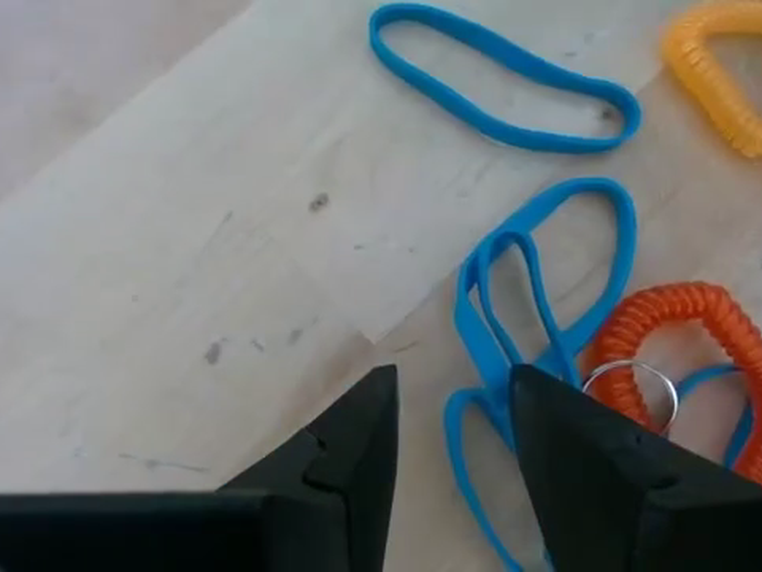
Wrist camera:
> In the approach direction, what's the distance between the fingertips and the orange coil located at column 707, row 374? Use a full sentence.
The remaining forward travel before the fingers are even with the orange coil located at column 707, row 374 is 2.1 cm.
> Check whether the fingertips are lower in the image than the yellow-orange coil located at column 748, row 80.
Yes.
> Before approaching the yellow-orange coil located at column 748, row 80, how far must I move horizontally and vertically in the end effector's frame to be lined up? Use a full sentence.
Aligning the claw with the yellow-orange coil located at column 748, row 80 in the gripper frame takes 8.9 cm right and 6.2 cm up.
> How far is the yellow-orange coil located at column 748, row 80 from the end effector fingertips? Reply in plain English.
Straight-line range from the fingertips to the yellow-orange coil located at column 748, row 80: 12.6 cm.
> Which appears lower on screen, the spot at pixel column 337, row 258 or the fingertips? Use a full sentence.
In the 2D image, the fingertips appear lower than the spot at pixel column 337, row 258.
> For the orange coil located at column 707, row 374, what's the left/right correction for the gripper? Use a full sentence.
The side offset from the fingertips to the orange coil located at column 707, row 374 works out to 6.7 cm right.
